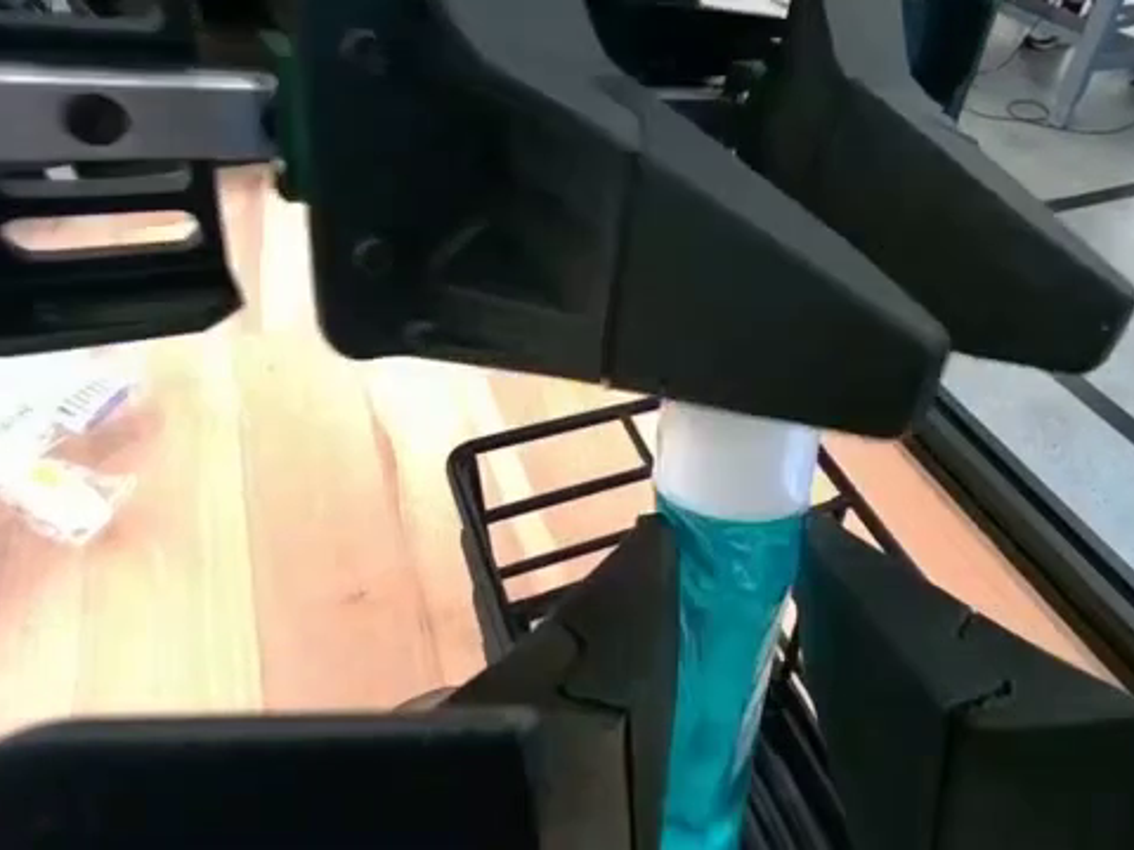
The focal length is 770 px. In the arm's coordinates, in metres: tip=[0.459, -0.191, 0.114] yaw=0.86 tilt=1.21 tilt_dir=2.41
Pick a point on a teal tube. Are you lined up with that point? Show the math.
Teal tube: at (740, 556)
Going straight down, the gripper lands at: (746, 548)
Offset right in the picture ≈ -0.003 m
Offset up in the picture ≈ -0.008 m
Picture right, in the arm's axes = (cos(yaw), sin(yaw)) = (cos(0.86), sin(0.86)) = (0.652, 0.758)
Picture up, in the arm's axes = (-sin(yaw), cos(yaw)) = (-0.758, 0.652)
Move = offset right · picture right + offset up · picture up = -0.003 · (0.652, 0.758) + (-0.008) · (-0.758, 0.652) = (0.004, -0.007) m
Target = tip + move = (0.459, -0.191) + (0.004, -0.007) = (0.463, -0.198) m
Length of the move = √(0.004² + (-0.007)²) = 0.008 m
Lined up (within 0.02 m)? 0.008 < 0.02, so yes
